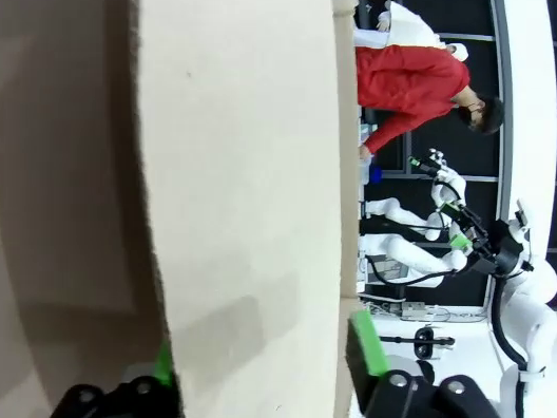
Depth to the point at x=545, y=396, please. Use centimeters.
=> 307.8 cm.
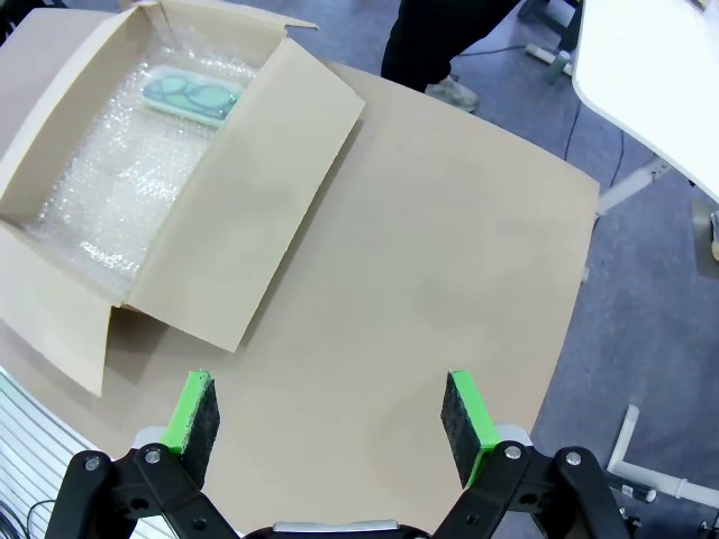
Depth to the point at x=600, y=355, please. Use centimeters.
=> 137.0 cm.
